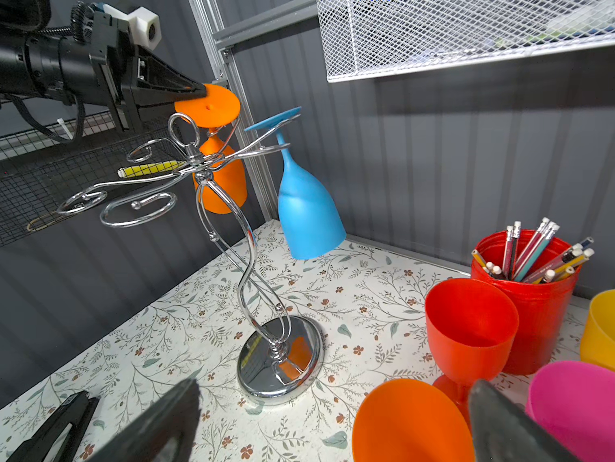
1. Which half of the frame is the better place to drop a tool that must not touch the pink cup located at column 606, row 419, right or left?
Left
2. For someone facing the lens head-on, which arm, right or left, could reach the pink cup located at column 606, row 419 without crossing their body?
Left
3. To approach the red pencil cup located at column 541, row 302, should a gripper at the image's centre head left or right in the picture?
Right
